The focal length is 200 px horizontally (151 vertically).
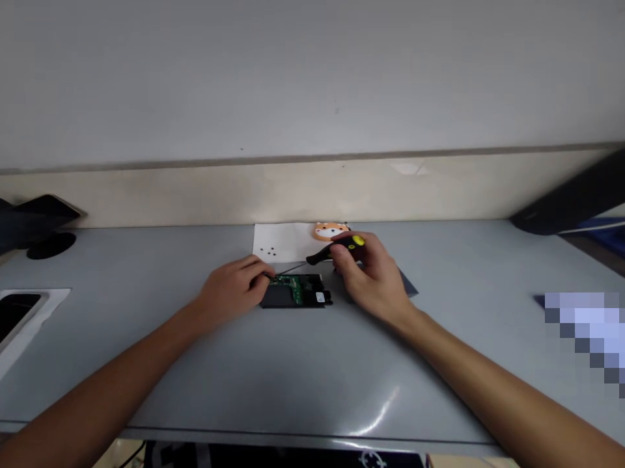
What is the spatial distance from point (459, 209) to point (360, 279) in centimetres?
35.5

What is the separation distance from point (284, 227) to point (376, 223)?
191 mm

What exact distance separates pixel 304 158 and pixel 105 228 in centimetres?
47.1

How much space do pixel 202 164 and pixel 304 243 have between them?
261 millimetres

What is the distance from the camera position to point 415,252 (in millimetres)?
468

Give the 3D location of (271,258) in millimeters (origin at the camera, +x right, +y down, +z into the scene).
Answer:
(-77, 61, 371)

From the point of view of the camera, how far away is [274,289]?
1.064 feet

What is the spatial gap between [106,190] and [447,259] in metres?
0.666

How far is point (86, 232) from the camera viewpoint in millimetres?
350

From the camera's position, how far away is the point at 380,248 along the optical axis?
0.262 m

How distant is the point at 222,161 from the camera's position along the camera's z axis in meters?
0.301

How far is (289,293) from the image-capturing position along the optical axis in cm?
32.3

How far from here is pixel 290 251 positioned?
386 millimetres

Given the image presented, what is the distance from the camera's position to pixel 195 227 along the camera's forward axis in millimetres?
390

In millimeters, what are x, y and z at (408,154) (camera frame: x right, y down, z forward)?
(139, -161, 354)

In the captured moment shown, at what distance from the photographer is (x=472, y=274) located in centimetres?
47.5

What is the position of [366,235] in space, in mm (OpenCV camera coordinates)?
(60, 2, 267)

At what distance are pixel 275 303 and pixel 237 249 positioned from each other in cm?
14.4
